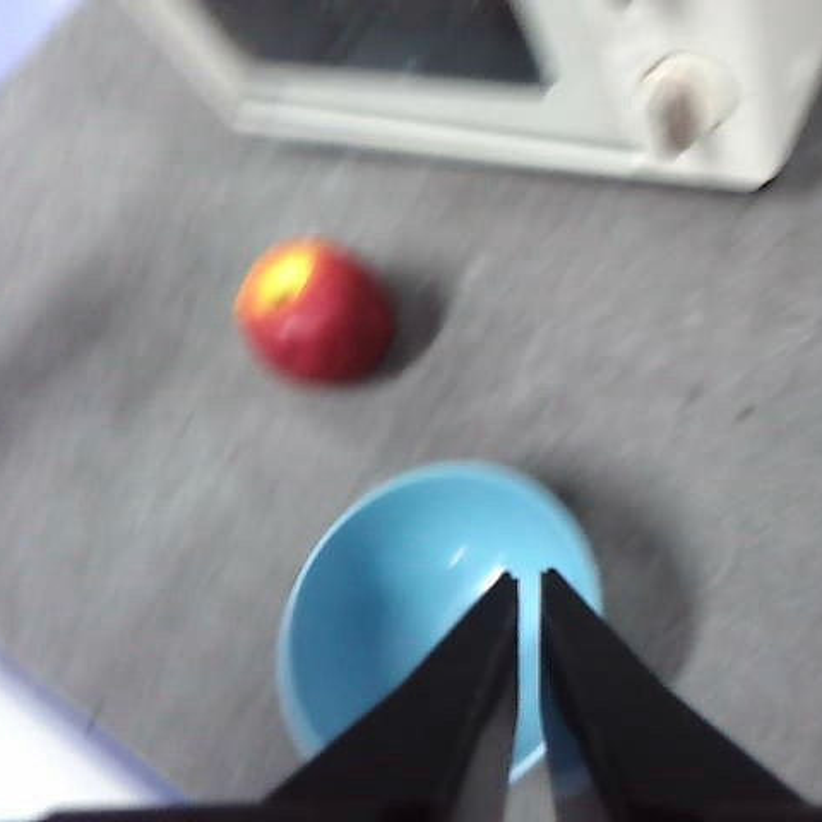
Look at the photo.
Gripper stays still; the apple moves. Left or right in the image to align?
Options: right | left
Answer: right
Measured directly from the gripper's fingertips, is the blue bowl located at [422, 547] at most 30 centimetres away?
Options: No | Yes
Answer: Yes
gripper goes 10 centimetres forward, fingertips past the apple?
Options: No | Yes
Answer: No
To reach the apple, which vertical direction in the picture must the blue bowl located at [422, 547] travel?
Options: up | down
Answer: up
